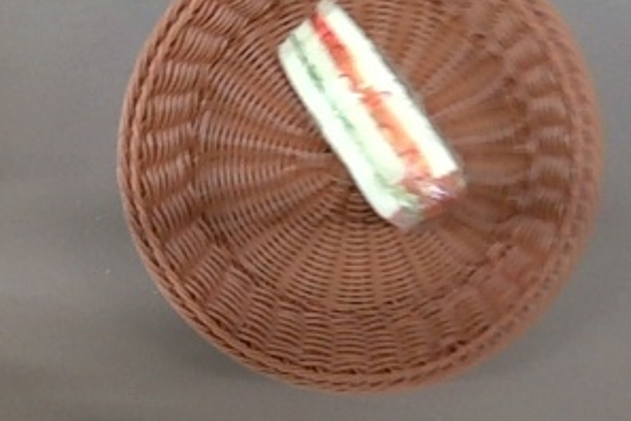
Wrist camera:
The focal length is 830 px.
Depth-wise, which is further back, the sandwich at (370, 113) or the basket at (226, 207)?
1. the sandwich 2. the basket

2

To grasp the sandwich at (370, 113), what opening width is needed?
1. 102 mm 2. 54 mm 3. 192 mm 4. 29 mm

2

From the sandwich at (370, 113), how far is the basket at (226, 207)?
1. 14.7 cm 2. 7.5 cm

1

